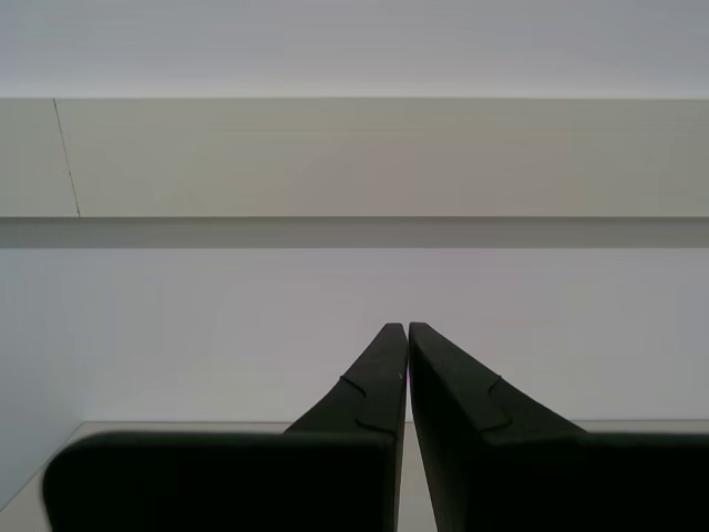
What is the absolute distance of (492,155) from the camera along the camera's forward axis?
44.2 centimetres

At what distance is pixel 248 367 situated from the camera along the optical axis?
1.747 feet

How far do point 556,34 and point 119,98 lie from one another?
1.434 ft

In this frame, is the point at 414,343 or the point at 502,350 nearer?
the point at 414,343

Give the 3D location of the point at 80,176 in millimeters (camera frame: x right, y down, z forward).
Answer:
(-292, -96, 444)

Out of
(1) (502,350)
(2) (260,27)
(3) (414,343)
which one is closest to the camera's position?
(3) (414,343)

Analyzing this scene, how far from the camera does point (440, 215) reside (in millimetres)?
456

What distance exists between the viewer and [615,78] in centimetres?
43.4

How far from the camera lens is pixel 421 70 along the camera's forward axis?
432mm

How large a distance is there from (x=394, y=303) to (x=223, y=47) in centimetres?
32.5

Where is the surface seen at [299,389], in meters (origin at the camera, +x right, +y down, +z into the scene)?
(-0.079, 0.149, 0.541)

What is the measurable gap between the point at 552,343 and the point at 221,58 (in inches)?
19.18

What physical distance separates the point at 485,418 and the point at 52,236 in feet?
1.870

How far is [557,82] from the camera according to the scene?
0.435m

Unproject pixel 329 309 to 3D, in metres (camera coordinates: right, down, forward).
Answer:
(-0.040, 0.047, 0.513)

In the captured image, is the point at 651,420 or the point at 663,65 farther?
the point at 651,420

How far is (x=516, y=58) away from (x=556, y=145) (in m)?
0.096

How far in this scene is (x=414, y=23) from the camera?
421 mm

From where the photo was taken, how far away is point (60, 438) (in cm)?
55.3

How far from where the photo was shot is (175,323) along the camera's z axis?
517 mm

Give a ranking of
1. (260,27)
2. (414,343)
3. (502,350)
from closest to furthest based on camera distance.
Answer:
(414,343), (260,27), (502,350)

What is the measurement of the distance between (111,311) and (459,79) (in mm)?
471

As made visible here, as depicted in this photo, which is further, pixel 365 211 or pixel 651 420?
pixel 651 420
